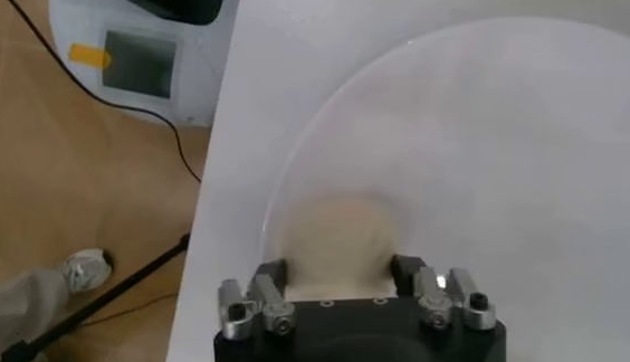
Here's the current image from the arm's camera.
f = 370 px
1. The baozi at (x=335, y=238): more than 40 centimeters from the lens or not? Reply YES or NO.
NO
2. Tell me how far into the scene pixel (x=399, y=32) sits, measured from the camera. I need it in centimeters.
25.1
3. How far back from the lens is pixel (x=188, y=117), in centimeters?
80.9
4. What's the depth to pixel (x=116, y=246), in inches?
43.7
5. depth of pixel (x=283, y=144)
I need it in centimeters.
25.8
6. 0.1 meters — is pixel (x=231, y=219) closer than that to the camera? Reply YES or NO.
NO
